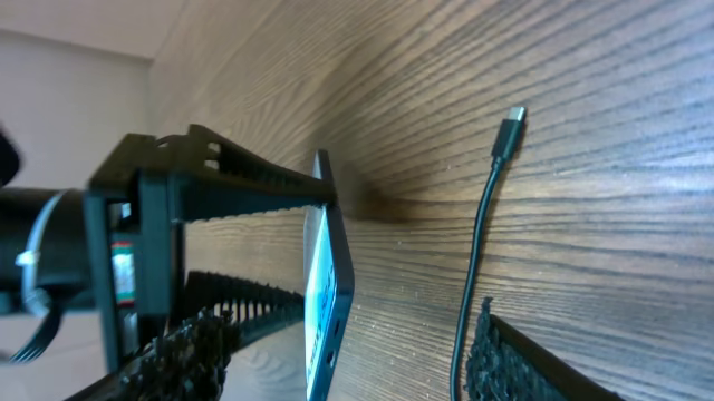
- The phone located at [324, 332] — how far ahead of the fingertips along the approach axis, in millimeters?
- around 34 mm
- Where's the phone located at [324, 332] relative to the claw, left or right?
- left
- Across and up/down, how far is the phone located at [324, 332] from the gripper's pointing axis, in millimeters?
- left: 12 mm, down: 34 mm
